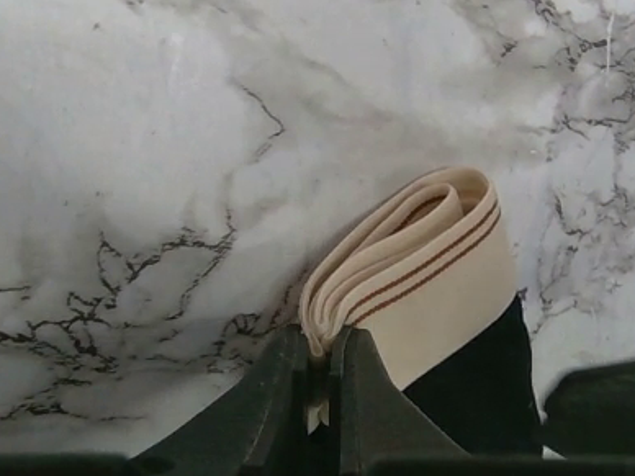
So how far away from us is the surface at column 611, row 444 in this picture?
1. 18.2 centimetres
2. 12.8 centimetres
2
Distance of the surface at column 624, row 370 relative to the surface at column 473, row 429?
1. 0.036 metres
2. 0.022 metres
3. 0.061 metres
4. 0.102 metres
3
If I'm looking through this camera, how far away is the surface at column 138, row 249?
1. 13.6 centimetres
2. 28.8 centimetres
1
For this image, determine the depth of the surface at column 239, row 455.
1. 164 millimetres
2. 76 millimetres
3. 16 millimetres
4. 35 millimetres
2
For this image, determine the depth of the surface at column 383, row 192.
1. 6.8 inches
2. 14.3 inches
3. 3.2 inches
1
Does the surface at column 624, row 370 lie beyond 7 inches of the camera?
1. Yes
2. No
2
